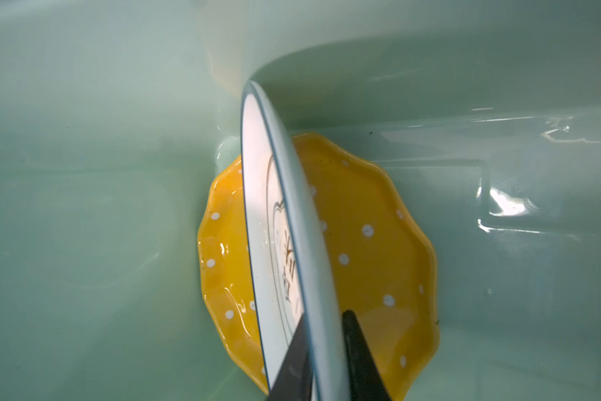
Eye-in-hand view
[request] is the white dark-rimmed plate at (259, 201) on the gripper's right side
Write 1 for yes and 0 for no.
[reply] 0
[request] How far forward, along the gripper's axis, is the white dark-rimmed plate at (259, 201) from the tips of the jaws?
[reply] It's 7.6 cm.
